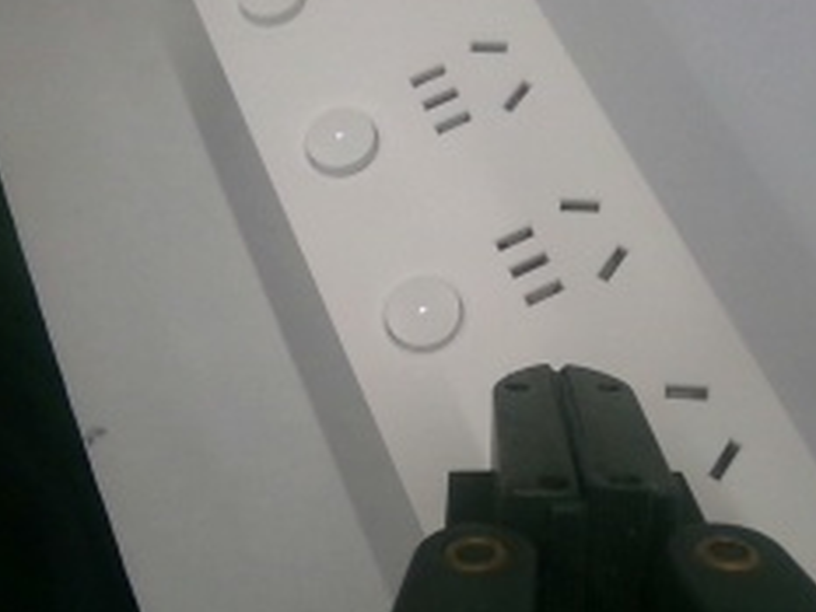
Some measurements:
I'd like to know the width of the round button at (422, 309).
14 mm
